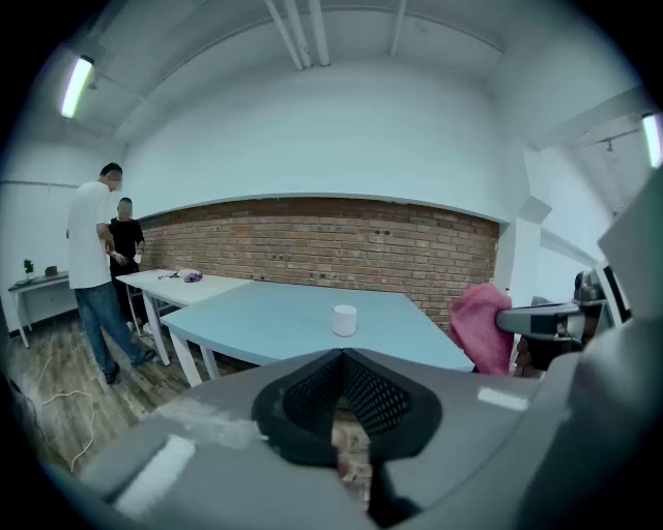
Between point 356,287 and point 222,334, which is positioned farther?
point 356,287

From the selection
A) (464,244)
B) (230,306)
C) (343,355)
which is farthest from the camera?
(464,244)

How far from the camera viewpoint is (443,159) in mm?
814

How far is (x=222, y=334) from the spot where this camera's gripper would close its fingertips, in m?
0.544

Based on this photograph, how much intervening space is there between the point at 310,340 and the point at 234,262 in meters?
1.087

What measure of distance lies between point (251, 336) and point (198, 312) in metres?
0.351

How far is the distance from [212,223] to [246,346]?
1.303 meters

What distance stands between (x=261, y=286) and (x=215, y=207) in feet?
2.854

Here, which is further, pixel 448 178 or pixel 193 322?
pixel 448 178

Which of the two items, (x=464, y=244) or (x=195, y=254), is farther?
(x=195, y=254)

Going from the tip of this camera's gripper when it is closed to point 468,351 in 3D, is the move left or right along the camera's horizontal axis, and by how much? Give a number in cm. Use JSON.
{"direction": "right", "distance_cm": 17.6}

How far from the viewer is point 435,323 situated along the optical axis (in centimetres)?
111.1

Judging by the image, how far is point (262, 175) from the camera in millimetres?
946

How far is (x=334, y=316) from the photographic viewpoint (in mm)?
526

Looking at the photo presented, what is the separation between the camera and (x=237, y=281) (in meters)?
1.138

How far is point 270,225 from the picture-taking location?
3.679ft

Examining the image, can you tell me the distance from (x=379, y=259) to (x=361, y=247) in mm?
155

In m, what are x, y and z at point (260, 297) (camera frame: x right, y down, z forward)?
(-0.433, 0.153, 0.838)

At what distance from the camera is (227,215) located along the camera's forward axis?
3.755 feet

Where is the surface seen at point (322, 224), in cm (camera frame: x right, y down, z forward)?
(-9.9, -33.3, 108.8)

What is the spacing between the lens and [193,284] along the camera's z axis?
0.931 metres

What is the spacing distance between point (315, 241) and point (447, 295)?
109.1cm

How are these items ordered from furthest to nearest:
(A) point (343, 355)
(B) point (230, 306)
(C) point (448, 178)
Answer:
(C) point (448, 178) > (B) point (230, 306) > (A) point (343, 355)

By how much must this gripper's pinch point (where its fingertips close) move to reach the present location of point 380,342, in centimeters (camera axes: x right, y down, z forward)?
(14.1, 18.8, 38.5)

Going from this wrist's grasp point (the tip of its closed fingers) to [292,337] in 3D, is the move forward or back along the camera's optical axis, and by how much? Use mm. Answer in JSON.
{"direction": "forward", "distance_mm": 380}

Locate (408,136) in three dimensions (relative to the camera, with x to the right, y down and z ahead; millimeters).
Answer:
(486, -913, 813)

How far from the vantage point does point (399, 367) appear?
2.95 inches
